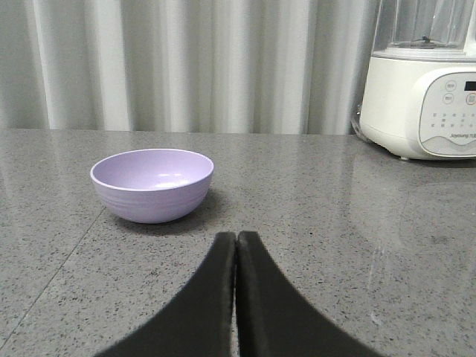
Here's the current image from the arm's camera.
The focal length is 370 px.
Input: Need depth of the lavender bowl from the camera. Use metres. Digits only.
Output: 0.466
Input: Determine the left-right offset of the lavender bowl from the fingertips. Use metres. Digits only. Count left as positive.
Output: 0.116
